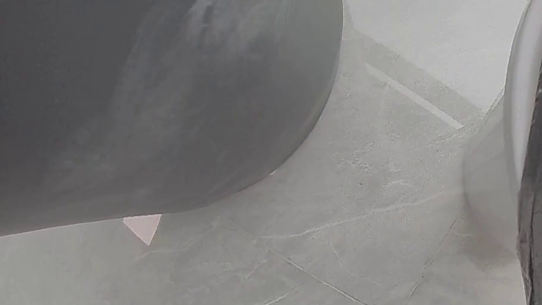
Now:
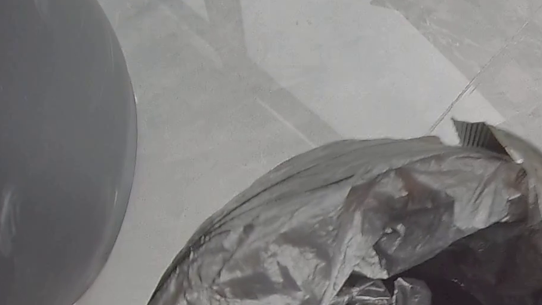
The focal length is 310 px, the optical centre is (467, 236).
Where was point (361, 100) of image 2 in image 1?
out of view
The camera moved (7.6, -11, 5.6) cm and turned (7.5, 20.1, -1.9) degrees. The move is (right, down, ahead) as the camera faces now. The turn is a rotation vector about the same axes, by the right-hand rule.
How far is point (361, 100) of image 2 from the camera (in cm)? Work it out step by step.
In image 1: out of view, so can't triangulate
Depth ≈ 30.5 cm
